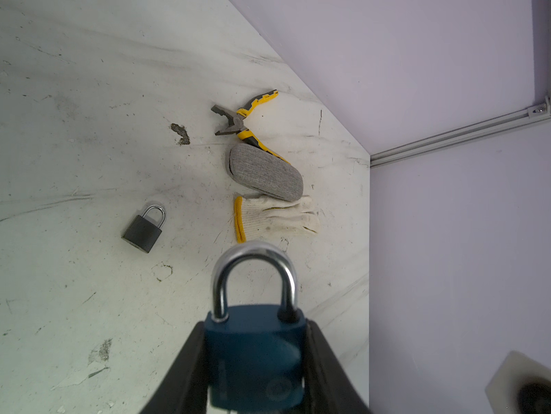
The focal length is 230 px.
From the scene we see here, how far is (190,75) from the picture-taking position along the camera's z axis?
33.0 centimetres

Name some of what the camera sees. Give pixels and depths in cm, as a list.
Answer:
- white glove [279, 216]: 40.3 cm
- grey case [265, 175]: 36.3 cm
- blue padlock [255, 358]: 8.2 cm

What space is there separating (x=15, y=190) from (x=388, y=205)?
2.633 feet

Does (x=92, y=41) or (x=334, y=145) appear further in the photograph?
(x=334, y=145)

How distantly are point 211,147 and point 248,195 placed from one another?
0.296 ft

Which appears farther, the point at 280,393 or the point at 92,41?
the point at 92,41

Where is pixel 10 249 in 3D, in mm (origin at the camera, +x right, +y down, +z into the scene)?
(-226, 34, 181)

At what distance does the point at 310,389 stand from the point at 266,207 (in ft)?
1.039

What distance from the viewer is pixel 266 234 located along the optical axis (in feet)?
1.283

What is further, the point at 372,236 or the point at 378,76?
the point at 372,236

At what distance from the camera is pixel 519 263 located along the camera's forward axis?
20.63 inches

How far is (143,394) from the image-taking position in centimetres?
23.9

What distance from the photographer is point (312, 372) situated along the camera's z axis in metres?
0.078

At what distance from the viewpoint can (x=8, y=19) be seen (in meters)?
0.195

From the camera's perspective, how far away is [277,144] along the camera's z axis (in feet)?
1.475

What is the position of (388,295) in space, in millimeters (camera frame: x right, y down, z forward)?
(309, 228, 673)

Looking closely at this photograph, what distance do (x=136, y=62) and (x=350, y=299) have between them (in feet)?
1.941

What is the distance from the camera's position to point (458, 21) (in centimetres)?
42.8
